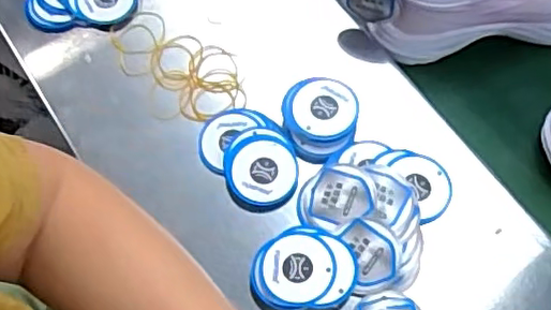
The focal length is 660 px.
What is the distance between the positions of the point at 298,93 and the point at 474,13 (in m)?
0.14

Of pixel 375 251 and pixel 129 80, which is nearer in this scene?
pixel 375 251

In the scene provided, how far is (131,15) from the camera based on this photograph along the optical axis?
53.0cm

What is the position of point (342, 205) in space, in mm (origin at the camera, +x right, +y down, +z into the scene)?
(45, 34, 447)

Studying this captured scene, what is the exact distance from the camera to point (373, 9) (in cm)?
49.7

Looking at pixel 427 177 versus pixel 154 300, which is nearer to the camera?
pixel 154 300

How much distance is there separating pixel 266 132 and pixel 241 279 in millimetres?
108

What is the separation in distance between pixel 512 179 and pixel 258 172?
0.631 ft

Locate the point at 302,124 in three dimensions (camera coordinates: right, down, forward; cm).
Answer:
(1.9, -2.1, 46.8)

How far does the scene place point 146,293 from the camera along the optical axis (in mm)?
352

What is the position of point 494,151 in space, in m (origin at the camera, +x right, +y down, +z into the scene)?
(0.167, -0.002, 0.507)

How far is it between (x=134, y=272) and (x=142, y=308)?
0.02 meters

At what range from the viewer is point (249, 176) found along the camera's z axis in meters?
0.46

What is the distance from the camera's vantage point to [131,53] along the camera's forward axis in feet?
1.69

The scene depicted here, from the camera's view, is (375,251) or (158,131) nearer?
(375,251)

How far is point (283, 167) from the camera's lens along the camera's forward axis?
1.530 ft

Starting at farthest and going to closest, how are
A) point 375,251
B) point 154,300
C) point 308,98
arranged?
point 308,98, point 375,251, point 154,300

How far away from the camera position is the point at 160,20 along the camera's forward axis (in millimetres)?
529

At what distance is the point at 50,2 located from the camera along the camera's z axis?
53.2 centimetres

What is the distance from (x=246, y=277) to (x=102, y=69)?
201 mm

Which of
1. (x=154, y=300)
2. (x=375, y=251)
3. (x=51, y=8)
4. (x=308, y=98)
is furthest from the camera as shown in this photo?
(x=51, y=8)

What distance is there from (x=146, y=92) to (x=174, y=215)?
0.10 m

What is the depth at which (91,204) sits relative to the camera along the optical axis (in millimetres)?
363
